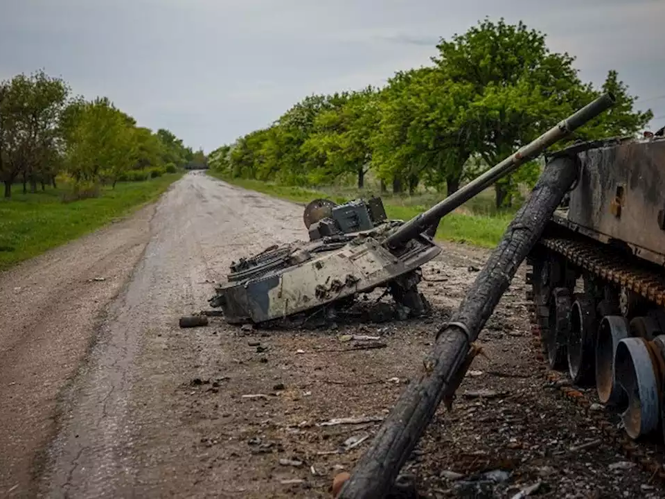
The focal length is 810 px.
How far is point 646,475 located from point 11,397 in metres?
5.69

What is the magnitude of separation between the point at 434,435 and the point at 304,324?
439 cm

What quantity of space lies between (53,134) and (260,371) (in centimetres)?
3986

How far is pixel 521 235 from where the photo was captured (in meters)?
7.08

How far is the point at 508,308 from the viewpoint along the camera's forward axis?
37.7 ft

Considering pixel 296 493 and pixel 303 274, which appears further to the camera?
pixel 303 274

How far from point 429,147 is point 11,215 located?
15868 mm

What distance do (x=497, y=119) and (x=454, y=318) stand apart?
2097 cm

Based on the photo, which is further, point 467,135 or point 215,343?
point 467,135

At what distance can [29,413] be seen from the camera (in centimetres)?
722

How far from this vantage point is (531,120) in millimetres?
26200

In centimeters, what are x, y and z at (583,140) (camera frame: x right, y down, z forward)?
(260, -113, 833)

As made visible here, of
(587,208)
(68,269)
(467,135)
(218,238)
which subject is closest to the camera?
(587,208)

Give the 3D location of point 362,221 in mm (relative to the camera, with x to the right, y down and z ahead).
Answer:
(457, -425, 12208)

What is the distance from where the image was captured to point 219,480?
223 inches

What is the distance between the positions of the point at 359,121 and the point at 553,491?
35.4 meters

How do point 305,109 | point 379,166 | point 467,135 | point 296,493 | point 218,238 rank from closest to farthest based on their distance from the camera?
point 296,493 → point 218,238 → point 467,135 → point 379,166 → point 305,109

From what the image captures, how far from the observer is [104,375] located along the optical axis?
8386 millimetres

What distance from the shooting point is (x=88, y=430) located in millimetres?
6731

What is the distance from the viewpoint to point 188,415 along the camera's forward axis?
7.14 metres

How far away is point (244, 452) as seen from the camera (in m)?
6.20

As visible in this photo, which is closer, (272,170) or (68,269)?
(68,269)

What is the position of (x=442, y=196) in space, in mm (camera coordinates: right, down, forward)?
(5020, -2422, 36806)
